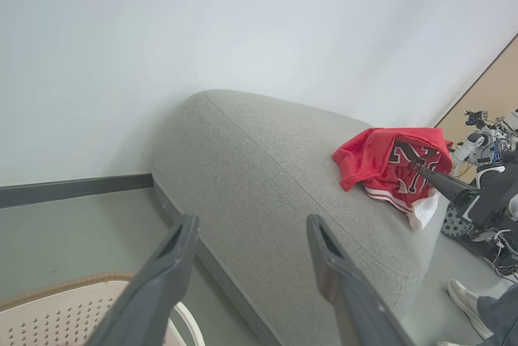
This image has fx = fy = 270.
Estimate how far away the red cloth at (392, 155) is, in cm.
44.3
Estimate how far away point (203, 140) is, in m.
0.480
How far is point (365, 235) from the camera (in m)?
0.395
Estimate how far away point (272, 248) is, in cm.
43.3
